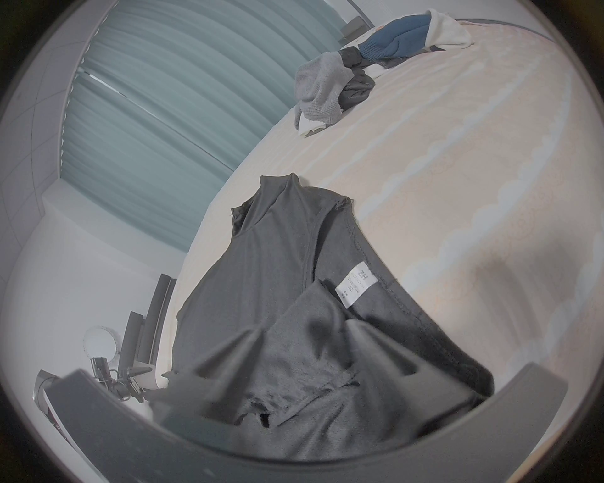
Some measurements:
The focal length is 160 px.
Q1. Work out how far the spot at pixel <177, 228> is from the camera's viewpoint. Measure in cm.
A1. 195.0

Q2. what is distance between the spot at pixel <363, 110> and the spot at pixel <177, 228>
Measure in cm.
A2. 254.1

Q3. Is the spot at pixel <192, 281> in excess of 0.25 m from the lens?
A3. yes

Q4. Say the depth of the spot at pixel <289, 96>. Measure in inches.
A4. 43.1

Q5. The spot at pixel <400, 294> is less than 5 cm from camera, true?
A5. no

